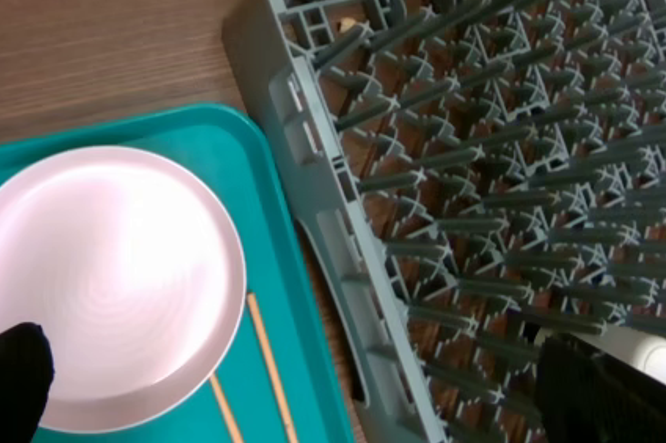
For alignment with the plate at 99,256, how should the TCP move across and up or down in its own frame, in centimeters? left by 13.5; down by 13.6
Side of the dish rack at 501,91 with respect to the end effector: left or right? right
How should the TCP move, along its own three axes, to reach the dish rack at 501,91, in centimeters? right by 18.9; down by 6.8; forward by 38.0
